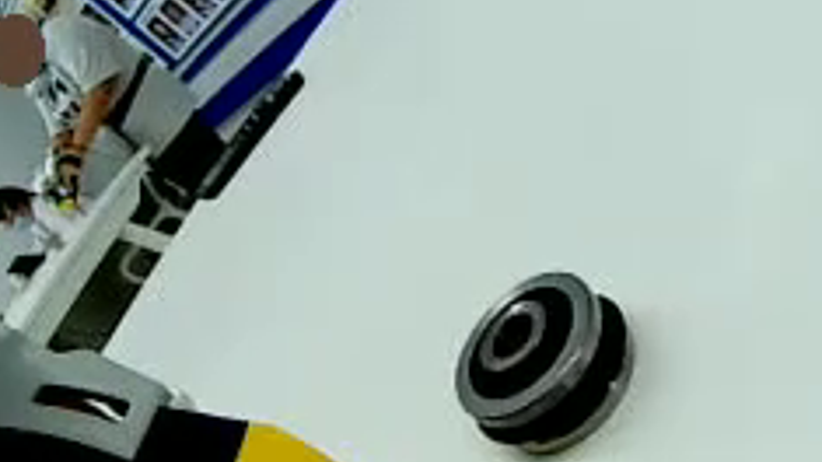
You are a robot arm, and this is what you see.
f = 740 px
Can you estimate how wide the small metal wheel near (543, 372) actually is in millimetres? Digits only.
41

